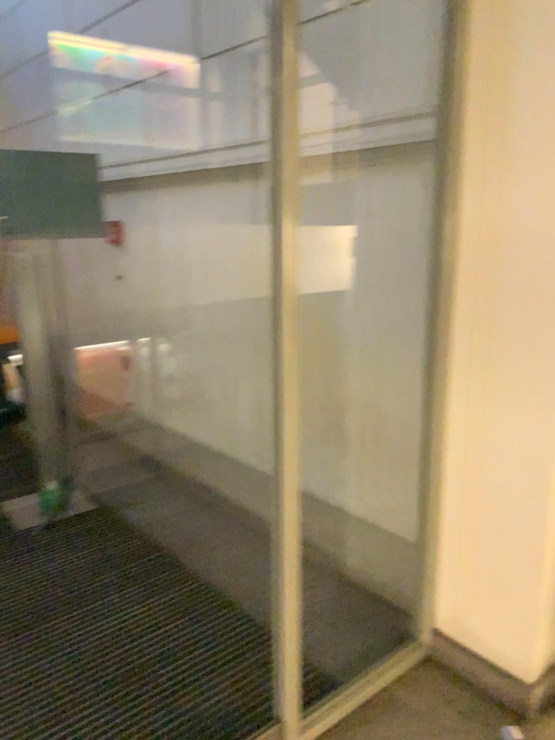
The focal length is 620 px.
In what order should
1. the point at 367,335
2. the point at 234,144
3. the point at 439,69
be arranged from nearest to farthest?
1. the point at 439,69
2. the point at 367,335
3. the point at 234,144

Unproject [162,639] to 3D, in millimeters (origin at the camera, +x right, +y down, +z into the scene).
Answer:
(-417, 1010, 2246)

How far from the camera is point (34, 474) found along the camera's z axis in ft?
12.3

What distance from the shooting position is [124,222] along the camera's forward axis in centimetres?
384

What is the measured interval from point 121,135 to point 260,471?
2165 mm

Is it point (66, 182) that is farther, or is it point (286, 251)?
point (66, 182)

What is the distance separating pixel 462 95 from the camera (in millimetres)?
1758

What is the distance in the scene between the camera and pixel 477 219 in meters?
1.80

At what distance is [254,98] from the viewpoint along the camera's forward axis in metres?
2.70

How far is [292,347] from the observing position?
151 centimetres

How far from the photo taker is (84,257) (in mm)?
4414

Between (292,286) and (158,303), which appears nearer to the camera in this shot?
(292,286)

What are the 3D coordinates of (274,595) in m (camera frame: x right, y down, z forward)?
(0.00, 0.68, 1.79)

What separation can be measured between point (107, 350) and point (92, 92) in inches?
66.6

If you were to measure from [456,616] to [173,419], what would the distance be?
214 cm

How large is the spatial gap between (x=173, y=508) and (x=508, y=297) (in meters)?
2.13

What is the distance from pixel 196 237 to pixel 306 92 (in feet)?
3.49

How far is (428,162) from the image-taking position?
2074 mm

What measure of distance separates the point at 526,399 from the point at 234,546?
160 cm

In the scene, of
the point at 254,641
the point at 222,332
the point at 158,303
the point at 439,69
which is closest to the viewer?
the point at 439,69

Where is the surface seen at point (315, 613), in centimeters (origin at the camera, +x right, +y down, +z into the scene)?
(15, 98, 240)

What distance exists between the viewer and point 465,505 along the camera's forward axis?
201 centimetres
